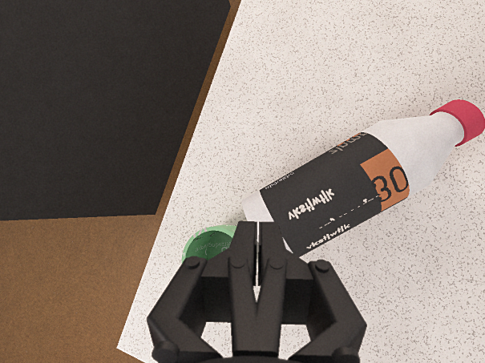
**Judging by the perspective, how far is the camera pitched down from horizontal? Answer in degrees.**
76°

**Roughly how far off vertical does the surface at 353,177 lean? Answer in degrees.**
85°

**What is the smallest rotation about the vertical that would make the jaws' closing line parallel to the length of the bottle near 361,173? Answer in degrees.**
30°

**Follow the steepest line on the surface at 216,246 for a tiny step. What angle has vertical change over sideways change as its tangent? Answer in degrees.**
0°

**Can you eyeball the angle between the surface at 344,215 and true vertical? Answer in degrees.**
57°

